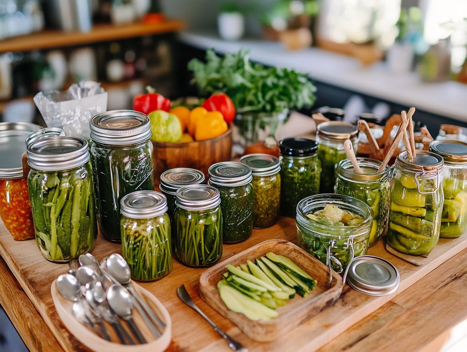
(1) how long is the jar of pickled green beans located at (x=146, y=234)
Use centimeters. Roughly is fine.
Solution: 13 cm
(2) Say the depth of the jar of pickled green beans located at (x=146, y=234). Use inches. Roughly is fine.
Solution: 40 in
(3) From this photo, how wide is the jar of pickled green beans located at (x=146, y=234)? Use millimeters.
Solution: 71 mm
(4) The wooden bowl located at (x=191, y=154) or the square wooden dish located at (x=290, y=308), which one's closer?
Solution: the square wooden dish
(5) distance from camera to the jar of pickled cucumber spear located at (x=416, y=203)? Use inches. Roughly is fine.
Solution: 43 in
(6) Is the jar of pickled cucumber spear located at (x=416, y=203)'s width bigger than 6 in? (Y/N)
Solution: N
